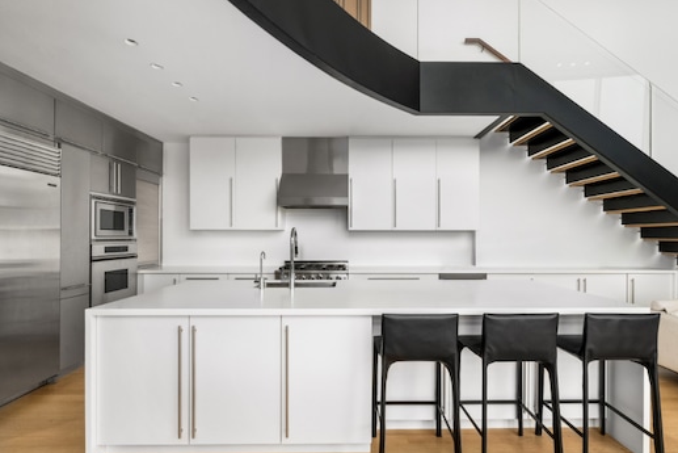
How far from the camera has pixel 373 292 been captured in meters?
2.93

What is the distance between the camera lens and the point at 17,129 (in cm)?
334

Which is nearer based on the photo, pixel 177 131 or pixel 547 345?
pixel 547 345

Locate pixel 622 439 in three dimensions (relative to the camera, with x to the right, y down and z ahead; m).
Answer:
(1.70, 1.27, 2.45)

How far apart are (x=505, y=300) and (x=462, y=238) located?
2951mm

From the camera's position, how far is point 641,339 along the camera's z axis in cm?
210

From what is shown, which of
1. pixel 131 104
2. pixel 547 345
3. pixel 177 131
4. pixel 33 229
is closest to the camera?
pixel 547 345

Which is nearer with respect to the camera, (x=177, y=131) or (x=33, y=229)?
(x=33, y=229)

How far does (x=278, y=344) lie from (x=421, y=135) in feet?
11.1

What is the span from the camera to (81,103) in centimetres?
405

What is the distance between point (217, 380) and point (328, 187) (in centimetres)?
298

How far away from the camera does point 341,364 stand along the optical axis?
7.84ft

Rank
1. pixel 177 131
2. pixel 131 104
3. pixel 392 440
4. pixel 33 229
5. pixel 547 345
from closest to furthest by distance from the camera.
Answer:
pixel 547 345 → pixel 392 440 → pixel 33 229 → pixel 131 104 → pixel 177 131

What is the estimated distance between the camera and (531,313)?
225cm

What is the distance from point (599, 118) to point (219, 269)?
4221 millimetres

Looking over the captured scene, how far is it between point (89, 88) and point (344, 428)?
3.27 m

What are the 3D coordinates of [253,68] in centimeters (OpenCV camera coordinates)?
(-59, -110, 308)

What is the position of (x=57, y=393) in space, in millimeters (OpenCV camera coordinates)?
(-2220, 1321, 3550)

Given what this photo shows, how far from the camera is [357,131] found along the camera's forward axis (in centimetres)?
489

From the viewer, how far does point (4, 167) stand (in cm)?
317

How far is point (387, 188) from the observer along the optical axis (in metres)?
5.08

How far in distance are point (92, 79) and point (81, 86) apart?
23 centimetres
